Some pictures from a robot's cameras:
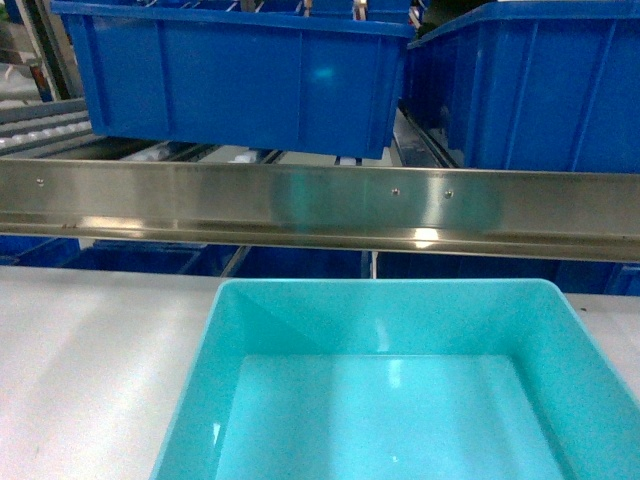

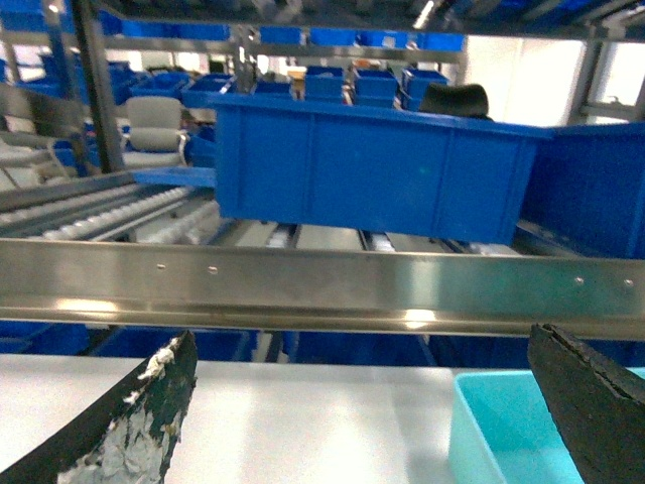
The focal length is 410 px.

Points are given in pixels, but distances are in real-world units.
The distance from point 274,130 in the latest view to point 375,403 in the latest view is 38.2 centimeters.
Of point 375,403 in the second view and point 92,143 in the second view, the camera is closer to point 375,403 in the second view.
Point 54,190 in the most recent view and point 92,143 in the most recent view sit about 29.4 centimeters from each other.
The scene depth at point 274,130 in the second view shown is 56.0 centimeters.
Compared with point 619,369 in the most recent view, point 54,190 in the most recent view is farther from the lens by 79.4 centimeters.
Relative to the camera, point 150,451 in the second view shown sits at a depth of 7.8 centimeters.
